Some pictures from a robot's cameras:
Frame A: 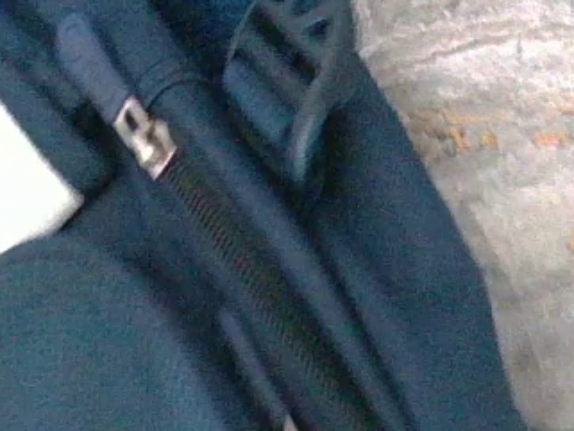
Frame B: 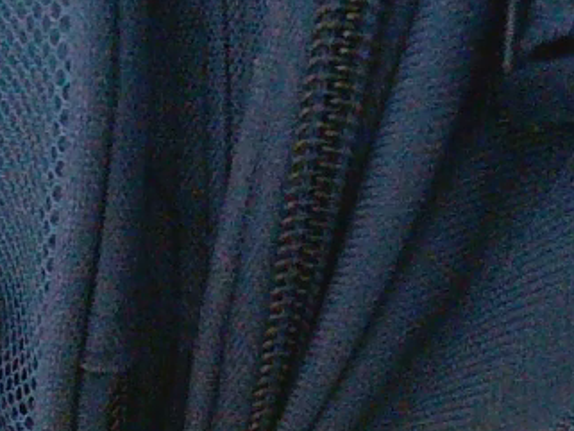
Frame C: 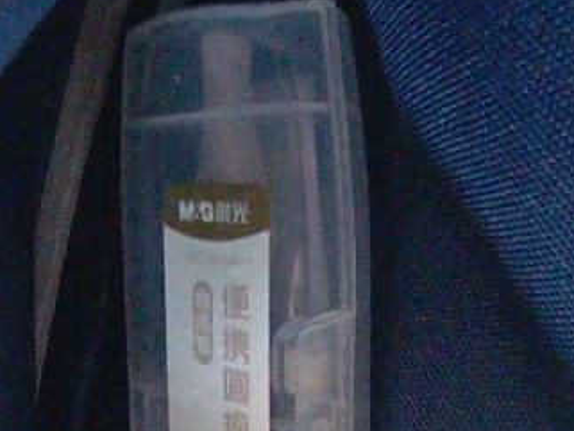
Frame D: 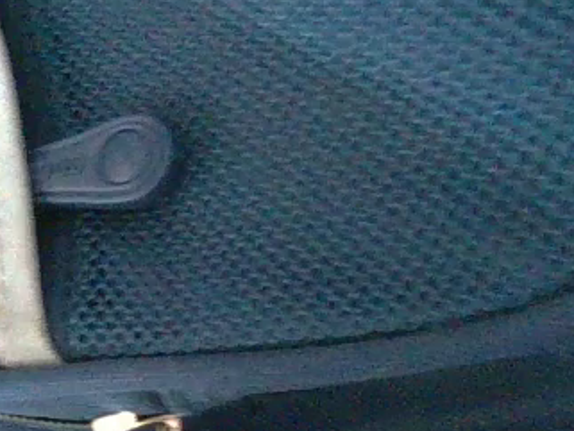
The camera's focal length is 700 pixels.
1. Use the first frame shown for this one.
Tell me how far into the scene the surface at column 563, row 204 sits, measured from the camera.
I'd estimate 16.7 centimeters.
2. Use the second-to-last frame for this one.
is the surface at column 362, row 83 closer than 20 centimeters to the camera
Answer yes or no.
yes
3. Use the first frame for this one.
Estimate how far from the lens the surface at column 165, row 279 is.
It's about 15.3 centimeters away.
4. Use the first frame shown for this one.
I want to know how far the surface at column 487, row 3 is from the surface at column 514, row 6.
It's about 0.6 centimeters.
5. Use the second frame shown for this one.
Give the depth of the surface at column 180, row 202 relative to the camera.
The camera is 9.3 centimeters from the surface at column 180, row 202.
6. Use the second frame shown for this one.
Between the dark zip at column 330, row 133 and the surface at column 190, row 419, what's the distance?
Around 3.8 centimeters, point to point.
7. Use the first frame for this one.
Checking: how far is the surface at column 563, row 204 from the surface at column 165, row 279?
My estimate is 9.2 centimeters.
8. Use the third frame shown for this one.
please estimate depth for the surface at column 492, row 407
10.8 centimeters, roughly.
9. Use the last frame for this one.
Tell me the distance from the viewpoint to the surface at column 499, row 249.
8.4 centimeters.
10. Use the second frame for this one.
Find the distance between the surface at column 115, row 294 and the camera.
Roughly 8.6 centimeters.
